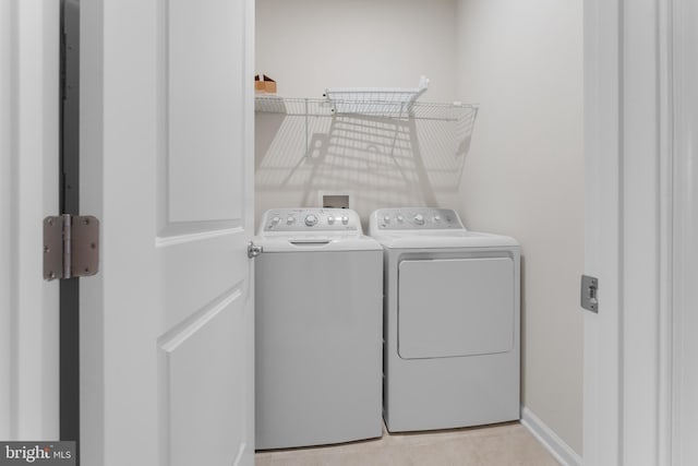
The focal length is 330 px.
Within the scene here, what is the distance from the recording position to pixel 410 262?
157 cm

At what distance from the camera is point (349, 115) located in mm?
2307

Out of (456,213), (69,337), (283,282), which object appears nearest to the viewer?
(69,337)

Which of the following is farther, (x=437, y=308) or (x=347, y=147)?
(x=347, y=147)

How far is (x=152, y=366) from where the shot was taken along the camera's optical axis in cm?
59

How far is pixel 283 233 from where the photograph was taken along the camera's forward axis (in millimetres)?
1931

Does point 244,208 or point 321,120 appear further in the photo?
point 321,120

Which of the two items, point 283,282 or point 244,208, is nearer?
point 244,208

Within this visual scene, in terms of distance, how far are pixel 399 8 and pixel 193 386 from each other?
101 inches

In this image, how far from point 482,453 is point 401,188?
1584 millimetres

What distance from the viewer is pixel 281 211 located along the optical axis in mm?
2016

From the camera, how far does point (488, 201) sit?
2.00 m

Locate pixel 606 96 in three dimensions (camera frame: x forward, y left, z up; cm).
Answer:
(53, -41, 22)

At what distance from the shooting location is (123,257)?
51cm

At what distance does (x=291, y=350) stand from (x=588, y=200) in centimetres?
128

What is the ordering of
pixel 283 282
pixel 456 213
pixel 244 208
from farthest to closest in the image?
1. pixel 456 213
2. pixel 283 282
3. pixel 244 208

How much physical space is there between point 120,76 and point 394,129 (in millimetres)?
2029

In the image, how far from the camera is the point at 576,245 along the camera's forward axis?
1346 mm

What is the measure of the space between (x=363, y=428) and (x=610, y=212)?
1.44m

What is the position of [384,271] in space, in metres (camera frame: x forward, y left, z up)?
(1.64, -0.18, -0.19)

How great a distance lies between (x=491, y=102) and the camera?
196 cm

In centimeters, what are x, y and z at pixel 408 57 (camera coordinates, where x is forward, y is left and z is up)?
(233, -42, 124)

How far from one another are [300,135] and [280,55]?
21.5 inches
